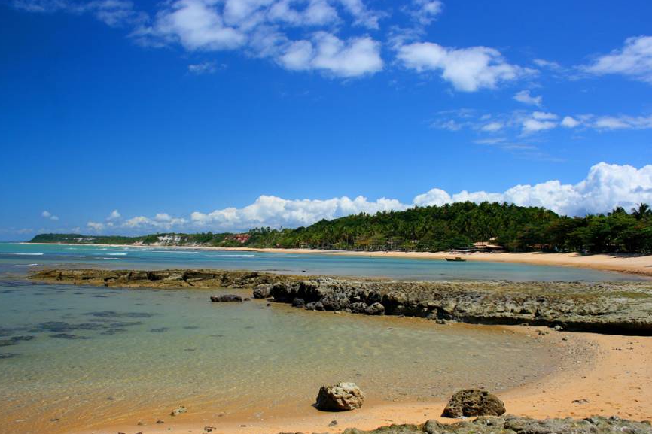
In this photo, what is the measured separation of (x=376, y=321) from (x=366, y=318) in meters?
0.81

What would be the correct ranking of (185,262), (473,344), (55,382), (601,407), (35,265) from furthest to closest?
1. (185,262)
2. (35,265)
3. (473,344)
4. (55,382)
5. (601,407)

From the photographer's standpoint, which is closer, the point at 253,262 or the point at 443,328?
the point at 443,328

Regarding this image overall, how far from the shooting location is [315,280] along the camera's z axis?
22949 millimetres

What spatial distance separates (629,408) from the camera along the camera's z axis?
7.53 metres

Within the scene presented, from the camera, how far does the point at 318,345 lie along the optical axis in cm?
1302

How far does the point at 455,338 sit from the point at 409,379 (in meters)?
4.76

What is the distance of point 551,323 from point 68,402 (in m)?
14.7

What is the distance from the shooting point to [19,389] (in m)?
8.93

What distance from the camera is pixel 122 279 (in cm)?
3251

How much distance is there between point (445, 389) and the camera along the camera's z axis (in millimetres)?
9026

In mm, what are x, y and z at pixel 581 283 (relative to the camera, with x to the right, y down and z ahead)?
(16026, 4174, 26960)

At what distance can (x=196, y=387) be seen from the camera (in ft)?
29.9

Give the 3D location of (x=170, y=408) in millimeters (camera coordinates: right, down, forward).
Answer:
(-2869, 3550, 8002)

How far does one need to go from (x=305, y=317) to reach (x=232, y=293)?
970 cm

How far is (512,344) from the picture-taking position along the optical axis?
13.1m

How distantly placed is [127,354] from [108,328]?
174 inches

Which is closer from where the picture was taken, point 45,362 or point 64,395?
point 64,395

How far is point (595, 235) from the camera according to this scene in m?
68.7

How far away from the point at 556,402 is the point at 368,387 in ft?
11.7

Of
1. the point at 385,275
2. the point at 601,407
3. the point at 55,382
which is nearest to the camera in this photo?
the point at 601,407

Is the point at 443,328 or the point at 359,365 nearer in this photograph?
the point at 359,365

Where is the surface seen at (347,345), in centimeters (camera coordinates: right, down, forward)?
(65, 388, 1300)
